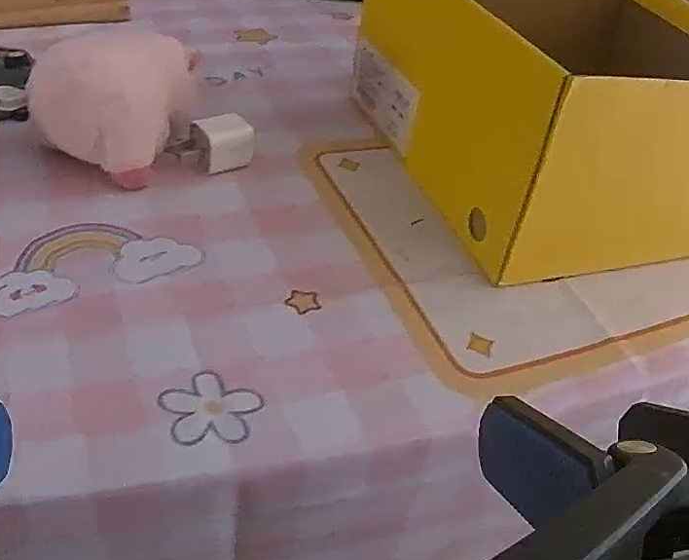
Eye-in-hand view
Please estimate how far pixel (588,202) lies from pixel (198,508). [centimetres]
Approximately 23.3 cm.

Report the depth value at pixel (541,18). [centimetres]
Its depth is about 52.3 cm.

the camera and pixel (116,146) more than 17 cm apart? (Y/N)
Y.

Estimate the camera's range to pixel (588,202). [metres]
Pixel (588,202) sits about 0.350 m away.

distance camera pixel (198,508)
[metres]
0.262 m.

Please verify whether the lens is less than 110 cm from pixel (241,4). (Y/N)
Y.

